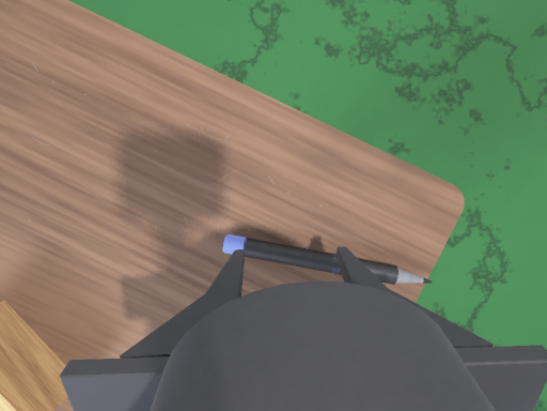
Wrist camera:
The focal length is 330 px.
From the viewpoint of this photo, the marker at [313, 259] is 193 millimeters away.
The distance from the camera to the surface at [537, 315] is 205 millimeters.
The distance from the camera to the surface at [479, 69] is 196 millimeters.
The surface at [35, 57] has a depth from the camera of 200 millimeters.
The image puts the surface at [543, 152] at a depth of 199 millimeters.
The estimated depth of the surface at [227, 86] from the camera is 199 millimeters.
